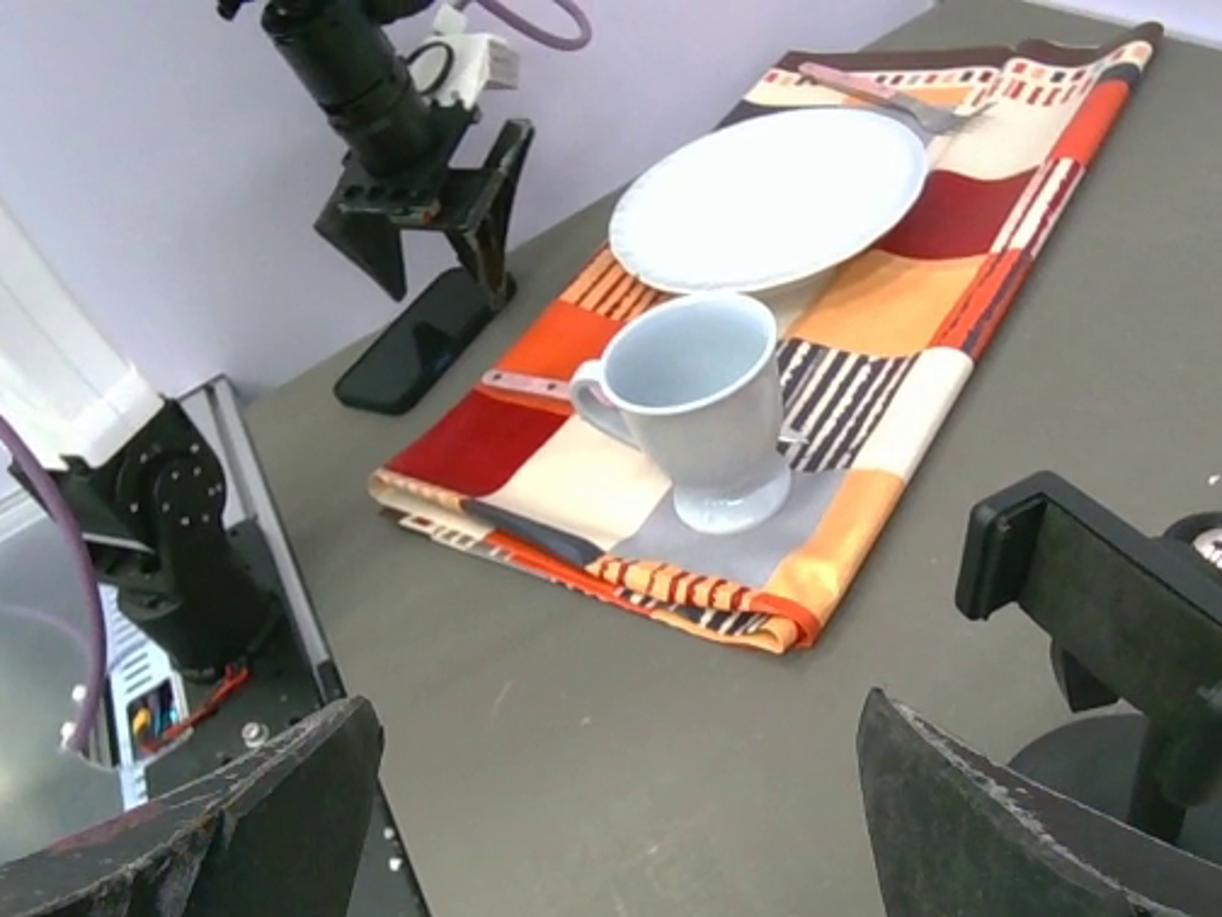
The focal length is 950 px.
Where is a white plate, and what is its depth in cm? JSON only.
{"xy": [769, 200], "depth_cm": 64.8}
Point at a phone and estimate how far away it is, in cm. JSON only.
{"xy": [444, 316], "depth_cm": 70.0}
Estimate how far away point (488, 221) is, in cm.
62.2
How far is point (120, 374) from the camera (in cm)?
44.3
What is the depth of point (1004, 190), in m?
0.598
